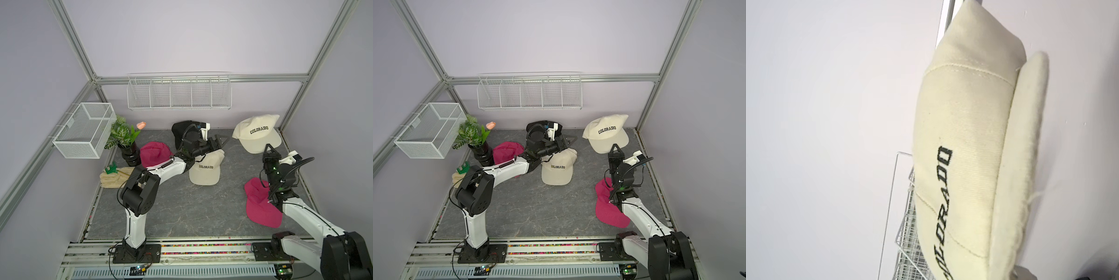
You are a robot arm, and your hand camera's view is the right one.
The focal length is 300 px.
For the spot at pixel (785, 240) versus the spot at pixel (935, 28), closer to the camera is the spot at pixel (935, 28).
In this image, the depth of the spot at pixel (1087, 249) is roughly 50.6 cm.
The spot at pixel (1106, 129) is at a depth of 43.4 cm.
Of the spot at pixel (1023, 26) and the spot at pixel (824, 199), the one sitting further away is the spot at pixel (824, 199).
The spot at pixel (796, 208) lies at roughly 62.8 cm from the camera.
